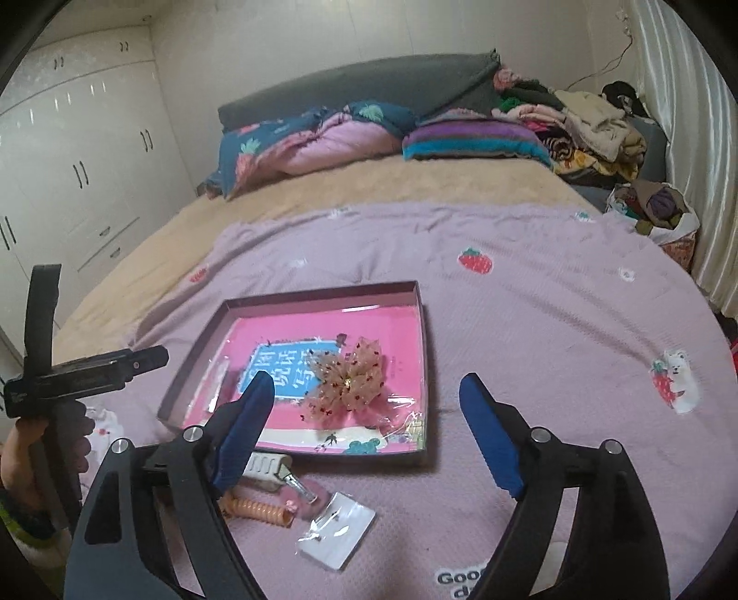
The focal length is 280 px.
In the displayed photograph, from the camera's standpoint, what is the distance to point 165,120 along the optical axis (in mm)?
1823

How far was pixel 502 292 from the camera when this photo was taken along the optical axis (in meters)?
0.357

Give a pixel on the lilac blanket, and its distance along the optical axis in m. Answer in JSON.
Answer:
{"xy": [531, 300], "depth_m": 0.332}

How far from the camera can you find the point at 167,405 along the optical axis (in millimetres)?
269

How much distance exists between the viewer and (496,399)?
0.246 meters

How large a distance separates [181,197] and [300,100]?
1.561 meters

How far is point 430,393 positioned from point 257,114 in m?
2.314

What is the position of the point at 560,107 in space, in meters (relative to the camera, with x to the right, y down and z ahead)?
(1.134, -1.148, 1.061)

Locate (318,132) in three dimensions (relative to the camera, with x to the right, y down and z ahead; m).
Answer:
(-0.228, -0.807, 1.155)

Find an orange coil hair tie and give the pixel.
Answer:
(258,508)

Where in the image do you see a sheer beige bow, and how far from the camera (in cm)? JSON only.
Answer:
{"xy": [347, 384], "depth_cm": 26.9}

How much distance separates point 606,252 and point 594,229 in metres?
0.097

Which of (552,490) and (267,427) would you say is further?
(267,427)

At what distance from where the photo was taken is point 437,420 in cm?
24.7

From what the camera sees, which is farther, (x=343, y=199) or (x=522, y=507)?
(x=343, y=199)

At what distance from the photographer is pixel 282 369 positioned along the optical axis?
0.327 m

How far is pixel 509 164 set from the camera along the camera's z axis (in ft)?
2.847

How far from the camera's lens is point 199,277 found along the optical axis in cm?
53.5

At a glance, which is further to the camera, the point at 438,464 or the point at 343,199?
the point at 343,199

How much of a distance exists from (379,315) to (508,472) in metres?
0.311
